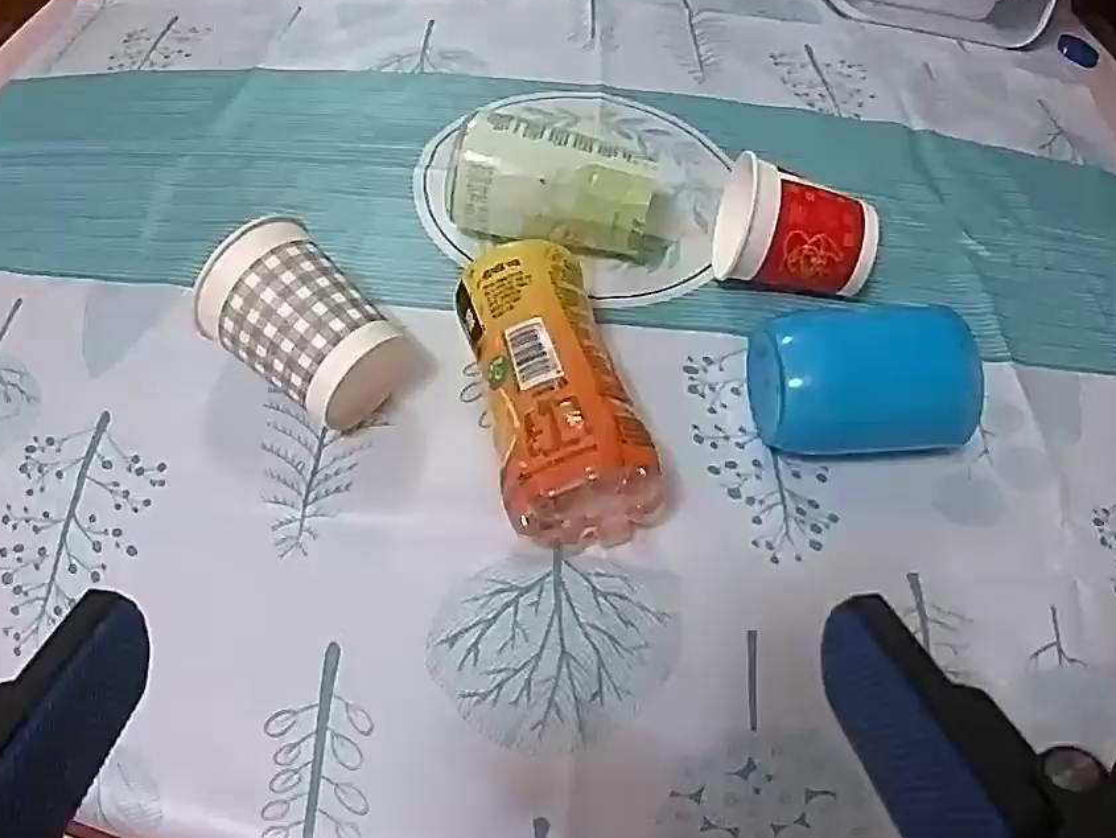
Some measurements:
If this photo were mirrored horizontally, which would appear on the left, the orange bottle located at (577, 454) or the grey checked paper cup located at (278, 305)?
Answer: the orange bottle
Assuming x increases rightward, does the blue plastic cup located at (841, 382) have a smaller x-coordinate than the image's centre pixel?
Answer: no
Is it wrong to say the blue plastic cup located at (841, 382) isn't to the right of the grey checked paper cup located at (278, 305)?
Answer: yes
